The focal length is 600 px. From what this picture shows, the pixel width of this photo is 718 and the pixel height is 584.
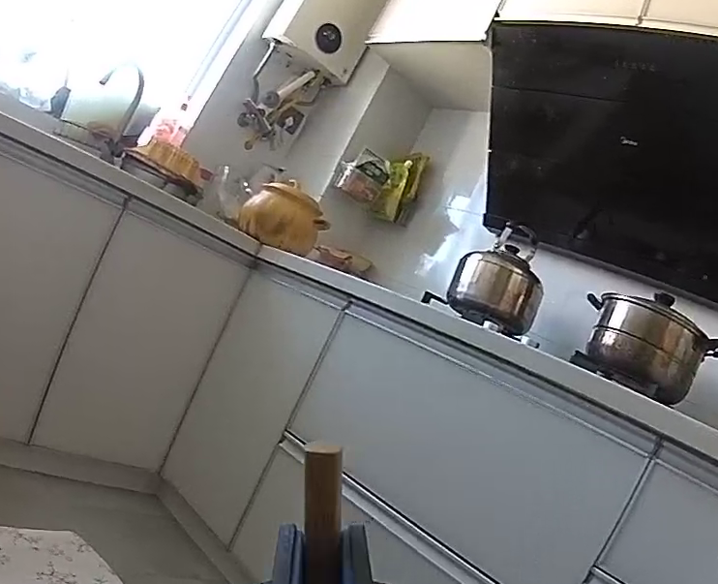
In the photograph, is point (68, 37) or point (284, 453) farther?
point (68, 37)

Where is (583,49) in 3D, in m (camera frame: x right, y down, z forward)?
(0.581, -0.648, 1.394)

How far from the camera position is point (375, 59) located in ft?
6.71

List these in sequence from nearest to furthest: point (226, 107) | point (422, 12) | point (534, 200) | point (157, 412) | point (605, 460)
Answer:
point (605, 460) < point (157, 412) < point (534, 200) < point (422, 12) < point (226, 107)

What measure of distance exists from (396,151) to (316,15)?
0.56 m

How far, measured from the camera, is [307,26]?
6.286ft

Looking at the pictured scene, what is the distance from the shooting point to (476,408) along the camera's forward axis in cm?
101.1

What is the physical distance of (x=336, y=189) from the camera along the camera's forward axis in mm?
1967

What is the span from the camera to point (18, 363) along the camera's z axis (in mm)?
1202

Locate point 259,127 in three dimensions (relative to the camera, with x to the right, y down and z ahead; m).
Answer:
(-0.343, -0.595, 2.064)

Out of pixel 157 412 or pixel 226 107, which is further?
pixel 226 107

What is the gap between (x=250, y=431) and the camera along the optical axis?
1.35m

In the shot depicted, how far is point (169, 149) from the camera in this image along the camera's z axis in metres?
1.55

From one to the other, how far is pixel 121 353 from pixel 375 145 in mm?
1130

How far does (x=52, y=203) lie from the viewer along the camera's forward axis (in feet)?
3.85

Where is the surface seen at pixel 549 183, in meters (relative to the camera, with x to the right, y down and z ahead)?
(0.524, -0.312, 1.586)

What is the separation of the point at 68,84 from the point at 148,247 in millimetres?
661

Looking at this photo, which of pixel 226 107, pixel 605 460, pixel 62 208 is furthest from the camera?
pixel 226 107

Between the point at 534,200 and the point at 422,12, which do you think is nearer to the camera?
the point at 534,200

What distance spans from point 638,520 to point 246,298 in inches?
43.16

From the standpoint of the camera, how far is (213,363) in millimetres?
1536

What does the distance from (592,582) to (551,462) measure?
204 mm

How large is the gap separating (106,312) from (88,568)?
2.659 ft
